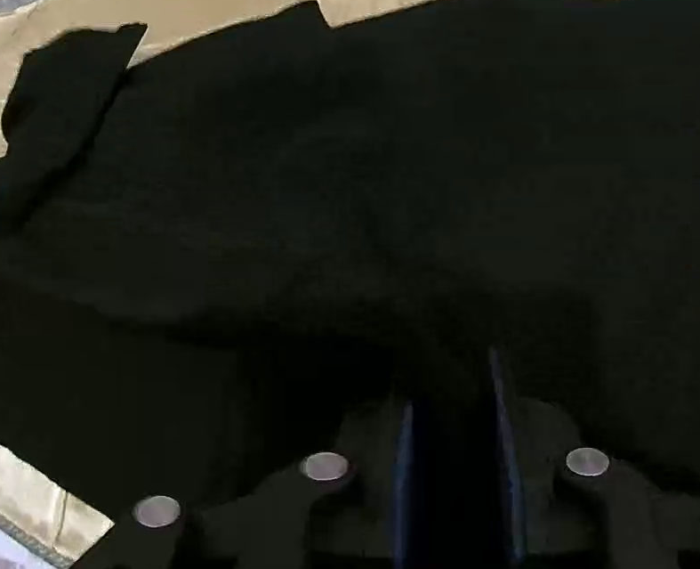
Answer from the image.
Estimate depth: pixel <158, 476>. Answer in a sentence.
The scene depth at pixel <158, 476> is 15.5 cm.
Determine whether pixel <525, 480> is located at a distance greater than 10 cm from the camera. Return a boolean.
false
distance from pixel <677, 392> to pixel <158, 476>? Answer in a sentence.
The 3D distance between pixel <677, 392> and pixel <158, 476> comes to 14.4 cm.
